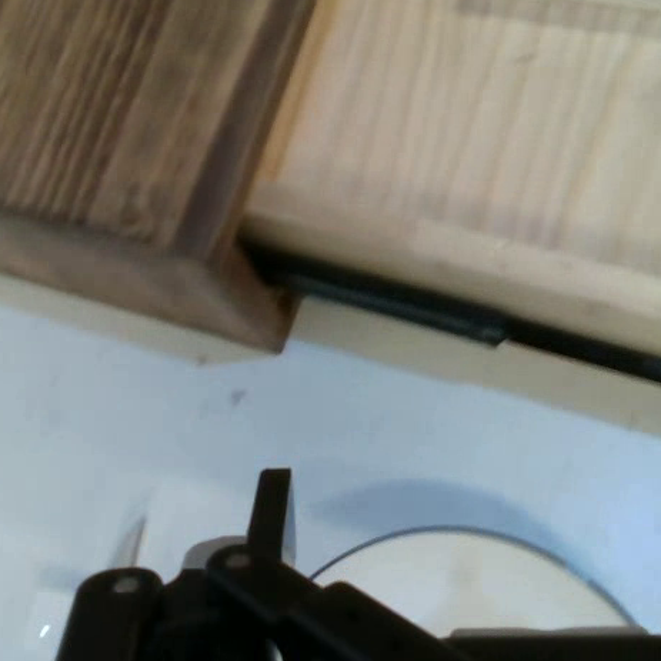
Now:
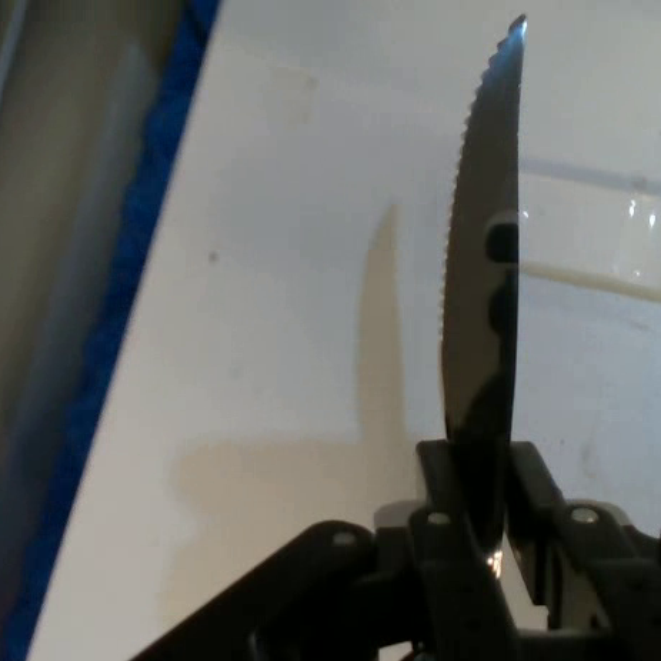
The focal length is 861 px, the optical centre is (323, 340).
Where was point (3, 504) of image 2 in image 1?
out of view
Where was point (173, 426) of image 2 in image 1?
out of view
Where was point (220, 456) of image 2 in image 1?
out of view
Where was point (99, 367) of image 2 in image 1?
out of view
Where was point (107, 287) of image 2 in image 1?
out of view
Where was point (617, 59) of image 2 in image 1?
[134, 507]
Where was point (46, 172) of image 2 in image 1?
out of view
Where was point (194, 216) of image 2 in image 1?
out of view
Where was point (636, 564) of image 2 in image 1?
on the gripper
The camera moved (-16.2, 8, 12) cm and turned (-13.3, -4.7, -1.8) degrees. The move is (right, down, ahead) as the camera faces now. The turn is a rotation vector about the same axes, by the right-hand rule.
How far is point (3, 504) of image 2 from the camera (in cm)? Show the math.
In image 1: out of view, so can't triangulate
Depth ≈ 65.0 cm
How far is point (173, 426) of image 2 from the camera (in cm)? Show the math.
In image 1: out of view, so can't triangulate
Depth ≈ 34.2 cm
